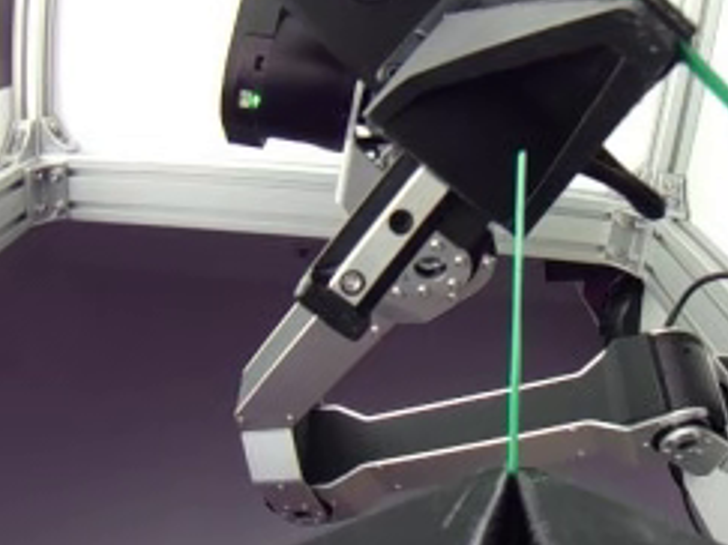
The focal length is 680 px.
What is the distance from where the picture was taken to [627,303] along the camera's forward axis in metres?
0.800

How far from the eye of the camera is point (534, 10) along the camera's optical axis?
0.360 feet

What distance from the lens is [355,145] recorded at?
0.840 ft

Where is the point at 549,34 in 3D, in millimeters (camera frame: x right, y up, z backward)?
(28, 38, -101)

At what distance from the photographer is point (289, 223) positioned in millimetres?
763

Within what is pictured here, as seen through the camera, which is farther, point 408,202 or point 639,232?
point 639,232

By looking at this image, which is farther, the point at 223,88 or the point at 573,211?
the point at 573,211

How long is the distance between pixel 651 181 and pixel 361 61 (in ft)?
1.986

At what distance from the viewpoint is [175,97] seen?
75.6 centimetres

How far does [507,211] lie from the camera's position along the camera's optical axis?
0.156 m

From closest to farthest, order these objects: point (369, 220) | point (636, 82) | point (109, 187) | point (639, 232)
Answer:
point (636, 82), point (369, 220), point (639, 232), point (109, 187)

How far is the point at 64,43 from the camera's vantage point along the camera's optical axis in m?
0.736

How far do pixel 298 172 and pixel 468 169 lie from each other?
606 millimetres

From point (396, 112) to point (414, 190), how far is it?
0.025 m

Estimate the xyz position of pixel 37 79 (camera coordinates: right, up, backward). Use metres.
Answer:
(-0.396, 0.224, -0.721)

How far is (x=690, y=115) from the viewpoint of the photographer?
67.8 cm

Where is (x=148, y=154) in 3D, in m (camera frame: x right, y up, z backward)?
(-0.260, 0.138, -0.775)

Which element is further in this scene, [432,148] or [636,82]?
[432,148]

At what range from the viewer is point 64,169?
74.9 centimetres

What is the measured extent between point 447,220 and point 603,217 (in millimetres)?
605

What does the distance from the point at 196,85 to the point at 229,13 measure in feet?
0.293

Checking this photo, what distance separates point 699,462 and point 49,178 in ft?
2.396

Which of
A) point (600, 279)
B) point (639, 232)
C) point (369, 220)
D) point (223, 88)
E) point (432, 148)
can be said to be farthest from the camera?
point (600, 279)
